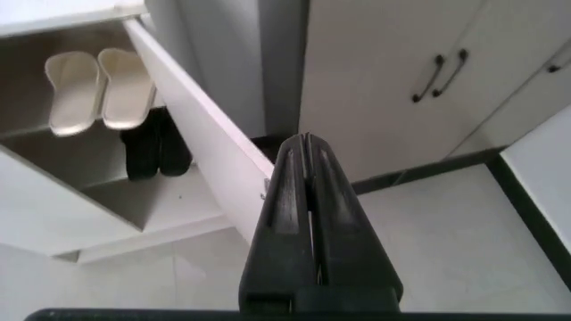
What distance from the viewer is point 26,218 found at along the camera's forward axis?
2.033 ft

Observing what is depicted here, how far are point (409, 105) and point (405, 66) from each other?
0.483ft

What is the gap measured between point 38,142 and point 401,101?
0.889 m

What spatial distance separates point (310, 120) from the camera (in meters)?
0.587

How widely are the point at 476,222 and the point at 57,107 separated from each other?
1.321m

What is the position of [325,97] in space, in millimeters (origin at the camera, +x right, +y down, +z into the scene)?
(79, -114, 534)

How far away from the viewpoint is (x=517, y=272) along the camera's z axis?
1.023 meters

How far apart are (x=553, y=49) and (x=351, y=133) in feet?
1.543

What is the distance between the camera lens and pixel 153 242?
3.317 ft

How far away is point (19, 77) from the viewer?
550 mm

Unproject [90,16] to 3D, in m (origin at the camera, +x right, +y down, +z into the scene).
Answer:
(-0.204, -0.153, 0.311)

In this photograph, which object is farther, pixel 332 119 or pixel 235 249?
pixel 235 249

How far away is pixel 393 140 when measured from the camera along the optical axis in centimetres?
78.2

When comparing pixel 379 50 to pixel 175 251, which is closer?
pixel 379 50

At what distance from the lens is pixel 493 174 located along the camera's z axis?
3.866 ft

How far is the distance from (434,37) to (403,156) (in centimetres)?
47.7

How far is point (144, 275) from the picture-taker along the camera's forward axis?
0.993 metres

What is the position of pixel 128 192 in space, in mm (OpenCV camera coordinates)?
(-496, 105, 942)

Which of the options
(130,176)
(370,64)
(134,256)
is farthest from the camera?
(134,256)

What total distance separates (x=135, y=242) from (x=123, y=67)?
674mm

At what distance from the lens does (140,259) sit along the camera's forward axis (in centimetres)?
101.7

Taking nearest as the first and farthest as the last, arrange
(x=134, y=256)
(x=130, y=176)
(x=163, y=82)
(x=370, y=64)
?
1. (x=163, y=82)
2. (x=370, y=64)
3. (x=130, y=176)
4. (x=134, y=256)
